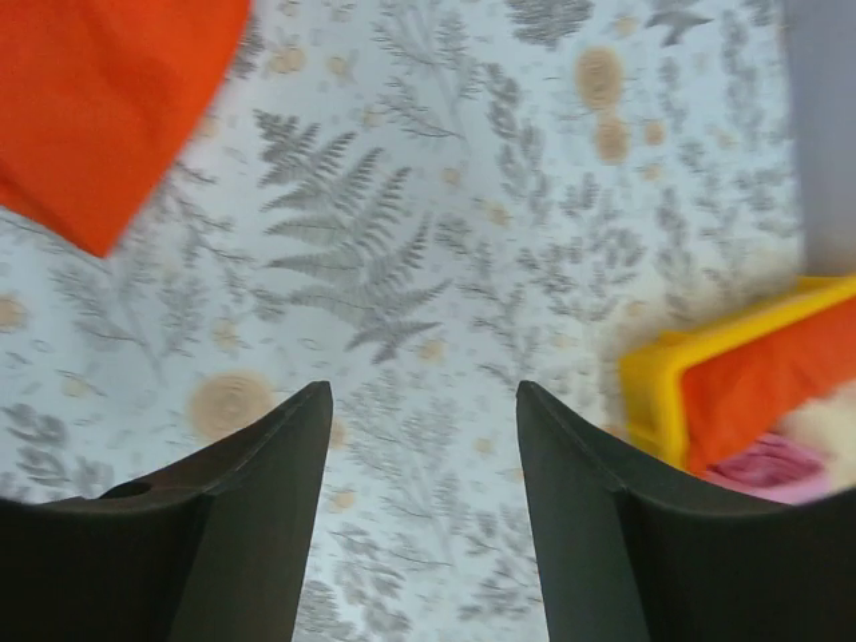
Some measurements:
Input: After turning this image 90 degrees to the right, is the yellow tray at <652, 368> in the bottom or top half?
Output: bottom
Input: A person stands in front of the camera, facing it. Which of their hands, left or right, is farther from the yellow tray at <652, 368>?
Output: right
